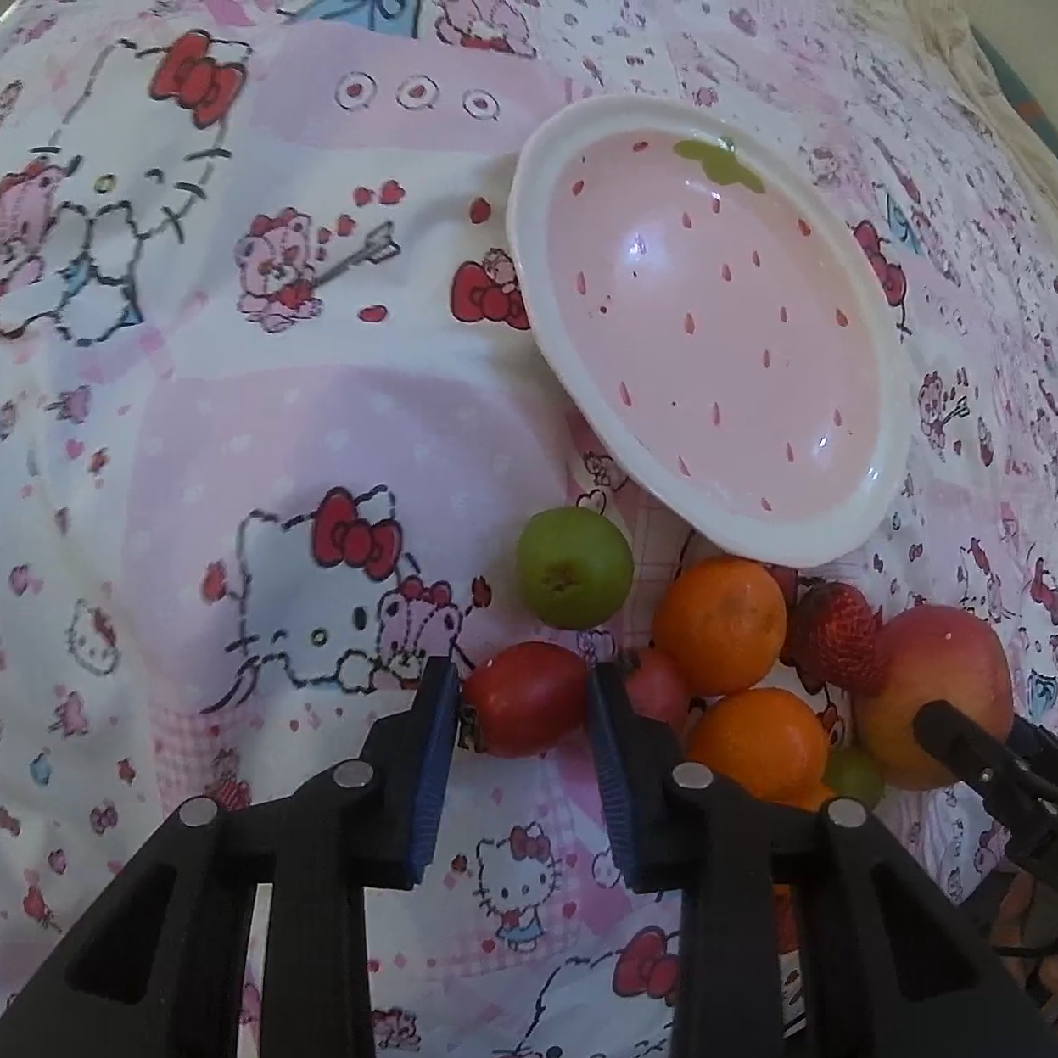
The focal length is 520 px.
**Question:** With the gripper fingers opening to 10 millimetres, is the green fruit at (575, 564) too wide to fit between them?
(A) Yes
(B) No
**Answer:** (A)

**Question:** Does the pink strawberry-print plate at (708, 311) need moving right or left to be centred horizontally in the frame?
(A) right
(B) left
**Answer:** (B)

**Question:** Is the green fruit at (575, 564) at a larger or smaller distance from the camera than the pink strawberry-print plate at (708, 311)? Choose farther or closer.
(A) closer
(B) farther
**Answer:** (A)

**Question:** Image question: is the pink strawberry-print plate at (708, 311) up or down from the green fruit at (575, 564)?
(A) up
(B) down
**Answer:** (A)

